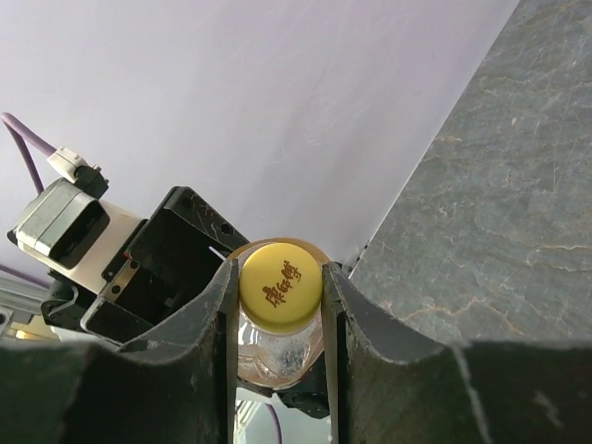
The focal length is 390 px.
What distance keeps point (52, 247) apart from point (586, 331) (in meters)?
0.417

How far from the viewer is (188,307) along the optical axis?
100 mm

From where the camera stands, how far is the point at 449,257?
0.525 meters

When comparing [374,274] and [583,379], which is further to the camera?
[374,274]

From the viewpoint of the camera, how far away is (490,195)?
500mm

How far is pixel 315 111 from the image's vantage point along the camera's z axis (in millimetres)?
690

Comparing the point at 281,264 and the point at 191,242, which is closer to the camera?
the point at 281,264

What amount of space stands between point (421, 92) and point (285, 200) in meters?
0.315

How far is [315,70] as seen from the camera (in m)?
0.660

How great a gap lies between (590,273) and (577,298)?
0.025 m

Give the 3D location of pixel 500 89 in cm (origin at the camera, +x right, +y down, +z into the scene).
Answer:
(29.1, -18.9, 55.7)

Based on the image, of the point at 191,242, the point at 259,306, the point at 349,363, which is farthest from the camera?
the point at 191,242

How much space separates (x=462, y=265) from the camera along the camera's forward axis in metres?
0.500

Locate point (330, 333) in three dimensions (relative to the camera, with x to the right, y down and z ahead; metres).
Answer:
(0.011, 0.037, 0.129)

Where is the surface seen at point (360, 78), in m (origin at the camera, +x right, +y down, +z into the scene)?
(0.111, -0.249, 0.677)

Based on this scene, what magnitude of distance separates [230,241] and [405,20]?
55.9 centimetres

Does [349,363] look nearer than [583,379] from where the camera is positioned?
No

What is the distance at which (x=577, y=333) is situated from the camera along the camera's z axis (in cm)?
34.6

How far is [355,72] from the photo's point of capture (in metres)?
0.672

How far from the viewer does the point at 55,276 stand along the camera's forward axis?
0.331m

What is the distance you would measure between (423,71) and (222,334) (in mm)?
702

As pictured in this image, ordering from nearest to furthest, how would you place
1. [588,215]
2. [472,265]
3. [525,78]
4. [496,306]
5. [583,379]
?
[583,379] < [588,215] < [496,306] < [472,265] < [525,78]

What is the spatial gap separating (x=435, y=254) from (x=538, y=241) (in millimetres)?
154
